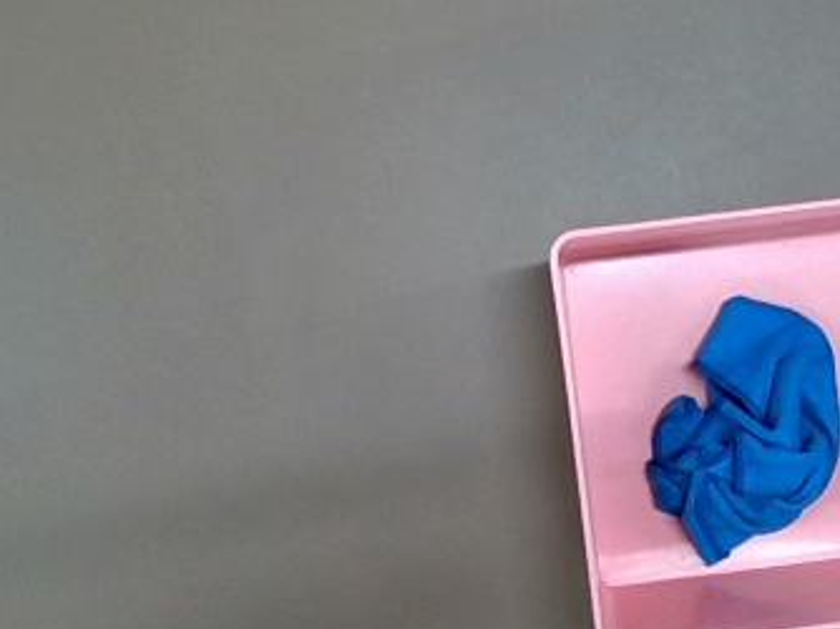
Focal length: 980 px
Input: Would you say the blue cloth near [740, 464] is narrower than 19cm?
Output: yes
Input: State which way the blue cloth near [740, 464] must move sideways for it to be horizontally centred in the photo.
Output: left
